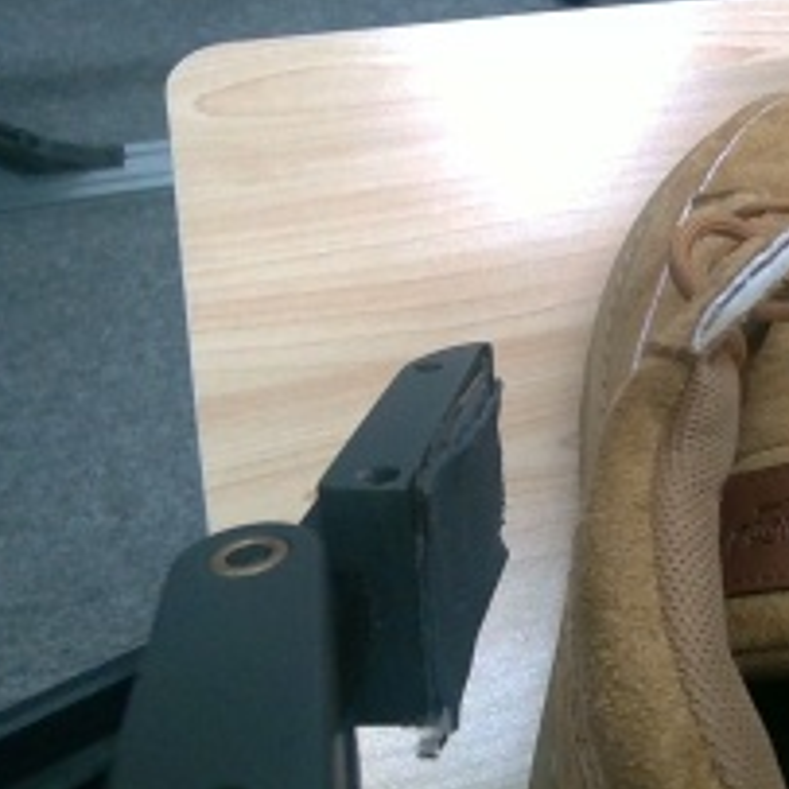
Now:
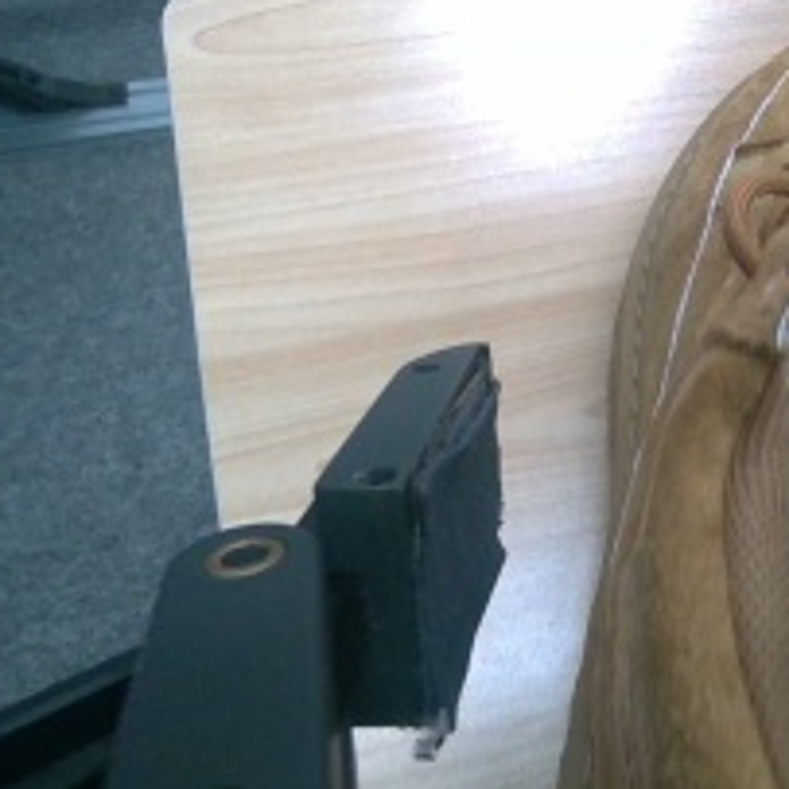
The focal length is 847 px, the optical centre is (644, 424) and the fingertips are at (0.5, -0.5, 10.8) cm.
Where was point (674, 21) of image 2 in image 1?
[645, 86]
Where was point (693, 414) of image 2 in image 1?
[627, 409]
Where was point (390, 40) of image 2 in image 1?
[382, 103]
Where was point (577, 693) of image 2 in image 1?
[546, 701]
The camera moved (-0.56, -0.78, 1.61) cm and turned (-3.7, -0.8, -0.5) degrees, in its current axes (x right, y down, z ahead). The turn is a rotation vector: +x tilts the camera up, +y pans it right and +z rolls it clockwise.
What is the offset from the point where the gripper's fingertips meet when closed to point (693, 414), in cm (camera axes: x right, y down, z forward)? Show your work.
Match in image 1: (627, 409)
Lens distortion: small
With the camera's turn undone = (627, 409) rotated by (3.7, 0.8, 0.5) degrees = (639, 354)
Shift in y = 354 − 414 = -60 px
Pixels from centre = 354 − 424 = -70 px
Depth = (focal length × move down − pixels from centre × move ahead) / shift = (847 × (-0.78) − (-70) × 1.61) / (-60) = (-660.66 − (-112.7)) / (-60) = -547.96 / (-60) = 9.1 cm
Right of the camera = (x − centre x) × depth / focal length = (693 − 644) × 9.1 / 847 = 0.5 cm
Down from the camera = (y − centre y) × depth / focal length = (414 − 424) × 9.1 / 847 = -0.1 cm
Offset = (right, down, depth) − fingertips = (0.5, -0.1, 9.1) − (0.5, -0.5, 10.8) = (0.0, 0.4, -1.7) cm
Would the fingertips close on that exact spot? yes
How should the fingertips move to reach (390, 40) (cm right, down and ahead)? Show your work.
Match in image 1: (382, 103)
Lens distortion: small
With the camera's turn undone = (382, 103) rotated by (3.7, 0.8, 0.5) degrees = (391, 38)
Shift in y = 38 − 40 = -2 px, too small to triangulate
Depth ≈ 29.9 cm
Right of the camera ≈ -9.1 cm
Down from the camera ≈ -13.7 cm
Offset = (right, down, depth) − fingertips = (-9.1, -13.7, 29.9) − (0.5, -0.5, 10.8) = (-9.6, -13.2, 19.1) cm
Would the fingertips close on that exact spot? no
